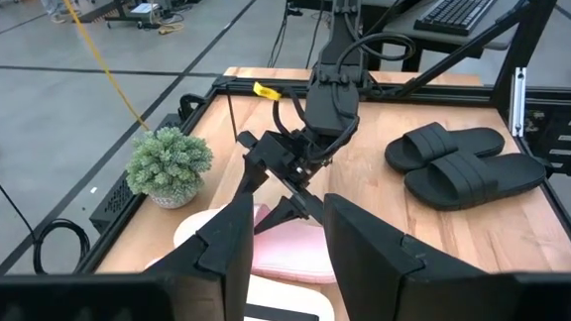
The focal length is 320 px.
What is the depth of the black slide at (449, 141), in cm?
66.2
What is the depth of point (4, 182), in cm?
207.9
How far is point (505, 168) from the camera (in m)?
0.573
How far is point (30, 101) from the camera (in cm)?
293.7
